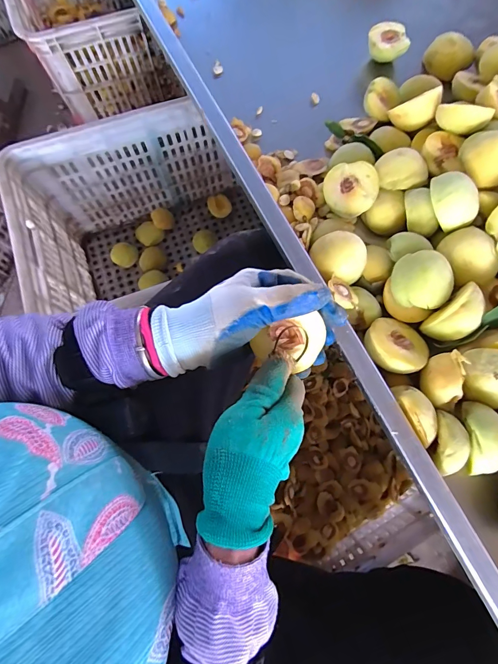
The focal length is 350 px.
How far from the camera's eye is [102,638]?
0.188 metres

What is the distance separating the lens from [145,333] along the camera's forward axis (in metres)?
0.272

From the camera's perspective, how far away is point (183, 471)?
1.237 feet

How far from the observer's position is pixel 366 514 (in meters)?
0.516

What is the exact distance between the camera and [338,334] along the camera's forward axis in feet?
1.084

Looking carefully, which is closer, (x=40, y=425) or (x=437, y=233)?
(x=40, y=425)

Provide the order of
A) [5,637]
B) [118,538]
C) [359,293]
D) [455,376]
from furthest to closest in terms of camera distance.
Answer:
1. [359,293]
2. [455,376]
3. [118,538]
4. [5,637]

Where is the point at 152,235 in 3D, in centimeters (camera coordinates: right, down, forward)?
(-22.1, -22.6, 84.2)

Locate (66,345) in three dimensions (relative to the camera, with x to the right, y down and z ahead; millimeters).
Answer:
(-139, 10, 283)

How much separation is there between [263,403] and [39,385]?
0.175 m

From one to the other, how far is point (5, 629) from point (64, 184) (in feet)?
2.416

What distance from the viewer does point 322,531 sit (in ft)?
1.672

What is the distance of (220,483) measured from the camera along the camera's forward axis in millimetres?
232

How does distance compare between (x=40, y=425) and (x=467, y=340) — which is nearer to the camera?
(x=40, y=425)

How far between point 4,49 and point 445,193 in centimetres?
138.1

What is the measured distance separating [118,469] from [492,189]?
45.5 cm

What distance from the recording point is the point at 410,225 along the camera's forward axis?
38.4cm

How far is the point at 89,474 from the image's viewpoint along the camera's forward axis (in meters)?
0.235

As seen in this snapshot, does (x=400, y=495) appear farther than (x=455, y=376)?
Yes

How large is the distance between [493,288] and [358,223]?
0.168 m

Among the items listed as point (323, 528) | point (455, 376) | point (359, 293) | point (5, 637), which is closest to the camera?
point (5, 637)

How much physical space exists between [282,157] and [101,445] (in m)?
0.384

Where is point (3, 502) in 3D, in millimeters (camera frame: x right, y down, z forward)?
(-126, 89, 193)
